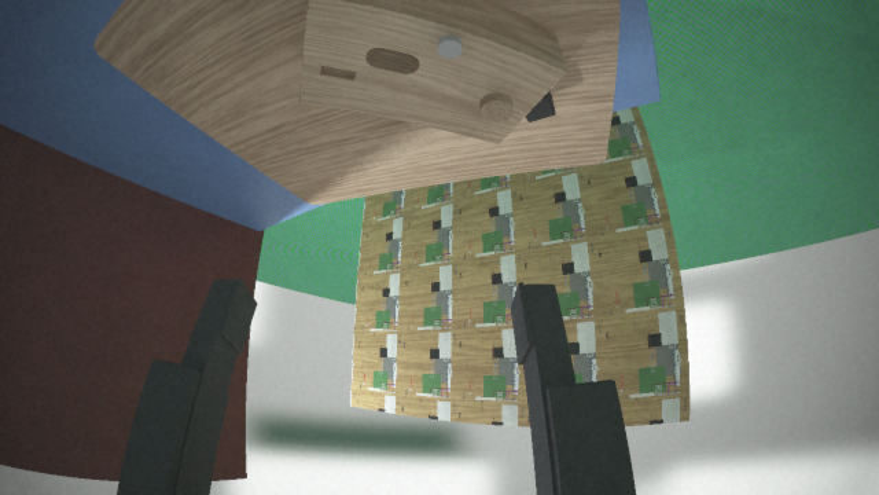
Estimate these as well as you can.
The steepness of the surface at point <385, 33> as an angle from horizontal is 0°.
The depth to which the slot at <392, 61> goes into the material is 1.7 centimeters.
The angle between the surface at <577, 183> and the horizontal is 90°.
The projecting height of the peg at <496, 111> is 0.9 centimeters.
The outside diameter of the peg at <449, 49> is 1.6 centimeters.
